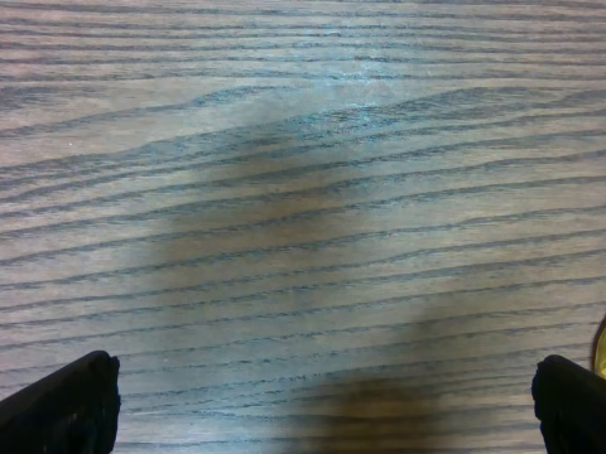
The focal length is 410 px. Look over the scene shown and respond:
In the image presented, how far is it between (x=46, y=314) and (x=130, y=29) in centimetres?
10.4

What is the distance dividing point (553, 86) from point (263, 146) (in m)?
0.110

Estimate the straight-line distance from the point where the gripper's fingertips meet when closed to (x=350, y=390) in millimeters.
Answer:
70

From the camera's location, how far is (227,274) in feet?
0.499

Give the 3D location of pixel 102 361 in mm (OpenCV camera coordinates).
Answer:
(-43, 29, 93)

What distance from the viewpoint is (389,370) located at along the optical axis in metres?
0.156

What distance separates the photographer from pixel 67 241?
0.151 metres

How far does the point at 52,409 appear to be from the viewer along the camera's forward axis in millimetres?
77

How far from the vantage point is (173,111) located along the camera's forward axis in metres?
0.146

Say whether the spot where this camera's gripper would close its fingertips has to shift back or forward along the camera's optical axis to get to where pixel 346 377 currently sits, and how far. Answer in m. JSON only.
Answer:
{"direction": "forward", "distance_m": 0.062}

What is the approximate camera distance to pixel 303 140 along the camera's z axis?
147mm

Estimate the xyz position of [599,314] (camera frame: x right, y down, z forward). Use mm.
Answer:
(119, 35, 154)

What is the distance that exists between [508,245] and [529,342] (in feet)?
0.134

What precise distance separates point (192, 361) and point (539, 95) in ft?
0.534

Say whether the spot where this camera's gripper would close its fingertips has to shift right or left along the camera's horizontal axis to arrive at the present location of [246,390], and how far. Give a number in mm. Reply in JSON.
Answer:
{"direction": "left", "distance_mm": 29}

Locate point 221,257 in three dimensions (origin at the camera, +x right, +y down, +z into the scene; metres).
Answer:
(-0.029, 0.011, 0.152)

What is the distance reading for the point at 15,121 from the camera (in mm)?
146

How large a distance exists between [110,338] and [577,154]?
187 millimetres

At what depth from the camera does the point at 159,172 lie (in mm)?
148

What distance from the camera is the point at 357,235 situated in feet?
0.493

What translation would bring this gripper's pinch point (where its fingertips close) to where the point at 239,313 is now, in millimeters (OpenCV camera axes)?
(-31, -2, 59)

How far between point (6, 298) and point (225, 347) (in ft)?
0.256
